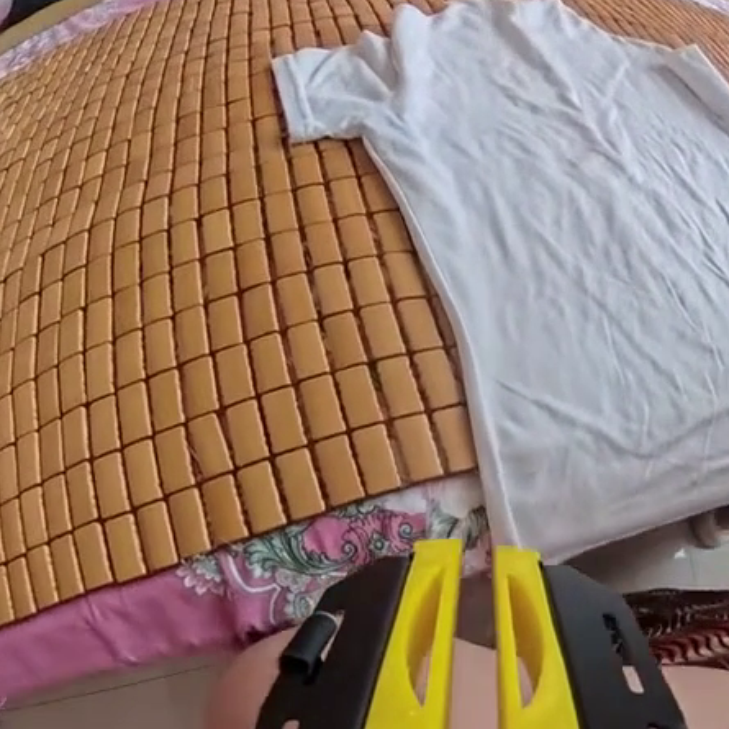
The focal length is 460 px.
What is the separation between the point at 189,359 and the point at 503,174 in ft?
0.899

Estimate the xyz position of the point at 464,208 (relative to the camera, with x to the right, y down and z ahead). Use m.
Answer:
(0.069, -0.121, 0.352)

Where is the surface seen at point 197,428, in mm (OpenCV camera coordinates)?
(-105, 34, 288)

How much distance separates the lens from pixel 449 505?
0.869 ft

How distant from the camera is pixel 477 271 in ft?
1.069

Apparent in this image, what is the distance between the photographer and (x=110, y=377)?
1.020 feet

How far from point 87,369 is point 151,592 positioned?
0.160 metres

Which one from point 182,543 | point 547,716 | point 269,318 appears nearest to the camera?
point 547,716

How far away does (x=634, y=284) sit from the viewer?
0.321 metres

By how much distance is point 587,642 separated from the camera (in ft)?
0.220

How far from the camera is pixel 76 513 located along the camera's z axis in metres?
0.272

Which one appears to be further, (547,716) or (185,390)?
(185,390)

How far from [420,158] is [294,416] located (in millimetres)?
233

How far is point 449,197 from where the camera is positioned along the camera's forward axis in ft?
1.168

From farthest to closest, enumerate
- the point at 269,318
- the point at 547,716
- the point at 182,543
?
the point at 269,318 → the point at 182,543 → the point at 547,716

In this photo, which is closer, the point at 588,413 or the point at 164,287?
the point at 588,413

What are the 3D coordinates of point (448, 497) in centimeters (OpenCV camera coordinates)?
(4.9, 7.8, 26.5)

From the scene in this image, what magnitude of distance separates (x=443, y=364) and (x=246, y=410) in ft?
0.410

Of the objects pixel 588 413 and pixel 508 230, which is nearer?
pixel 588 413

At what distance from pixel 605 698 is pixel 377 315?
274 mm

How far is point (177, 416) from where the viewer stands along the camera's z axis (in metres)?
0.293

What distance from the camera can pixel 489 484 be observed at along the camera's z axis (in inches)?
10.32

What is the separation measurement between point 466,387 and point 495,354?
0.032m
